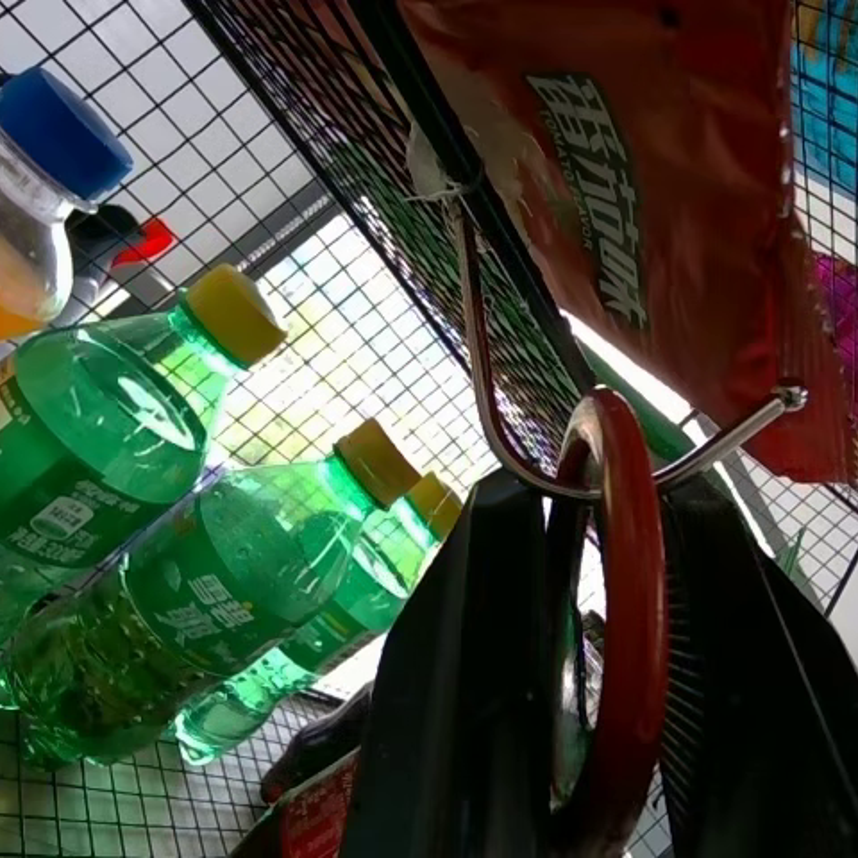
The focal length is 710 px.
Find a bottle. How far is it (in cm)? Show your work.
Position in the image: (99, 671)
Edges: (23, 730), (398, 452)
Size in pixels = √((398 - 23)² + (730 - 452)²) = 467 px
Real size ≈ 15.7 cm
Distance from the camera = focal length × real size / size in pixels = 710 × 15.7 / 467 = 23.9 cm
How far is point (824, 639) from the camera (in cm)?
6.6
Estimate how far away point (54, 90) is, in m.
0.166
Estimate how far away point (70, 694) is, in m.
0.233
